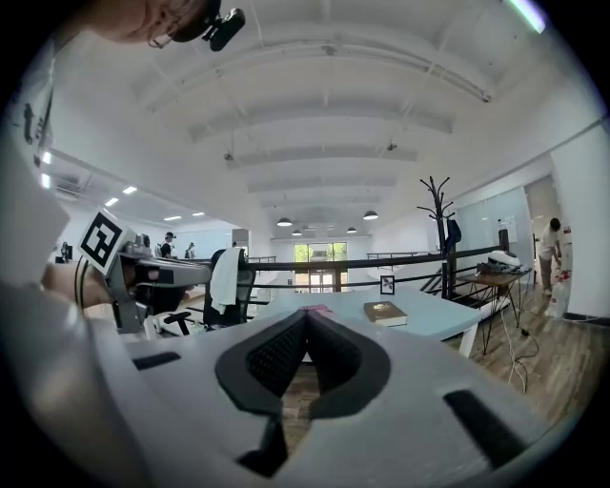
### what's the real distance the spot at pixel (x=245, y=189) to the spot at pixel (x=217, y=274)
(Unit: metres) Answer in JSON.
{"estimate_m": 4.77}

### 10 m — is the spot at pixel (x=351, y=199) closer than that to the camera? Answer in JSON.
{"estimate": true}

### Depth of the spot at pixel (x=345, y=148) from the viewer in metres? Answer in JSON.
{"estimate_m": 3.42}

### Which of these is closer to the viewer: the spot at pixel (x=217, y=274) or the spot at pixel (x=298, y=211)? Answer in JSON.
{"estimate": "spot at pixel (x=217, y=274)"}

### Need the farther of the spot at pixel (x=292, y=120) and the spot at pixel (x=213, y=291) from the camera. Answer in JSON.
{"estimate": "spot at pixel (x=292, y=120)"}

### Say the depth of the spot at pixel (x=245, y=189). (Unit: metres) Answer in JSON.
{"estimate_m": 4.99}

